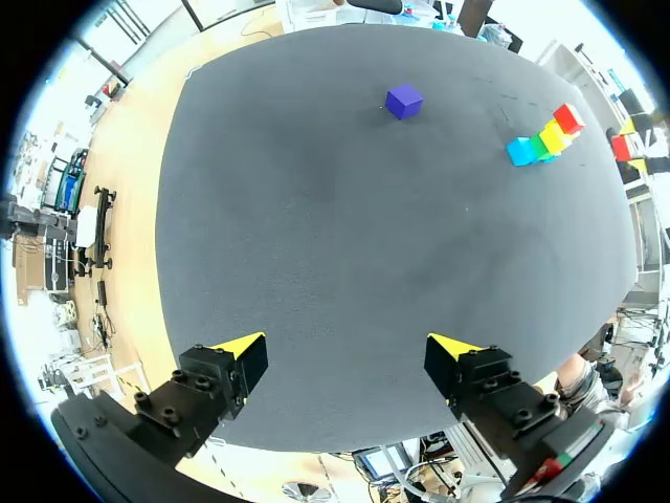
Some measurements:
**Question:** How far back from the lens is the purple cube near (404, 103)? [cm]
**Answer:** About 19.6 cm.

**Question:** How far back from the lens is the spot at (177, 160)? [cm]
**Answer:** About 23.4 cm.

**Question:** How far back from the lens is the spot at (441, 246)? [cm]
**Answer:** About 21.4 cm.

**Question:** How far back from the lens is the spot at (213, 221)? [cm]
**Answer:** About 22.5 cm.

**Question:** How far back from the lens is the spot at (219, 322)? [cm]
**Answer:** About 21.7 cm.

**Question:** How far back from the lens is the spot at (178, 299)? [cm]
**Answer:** About 22.0 cm.

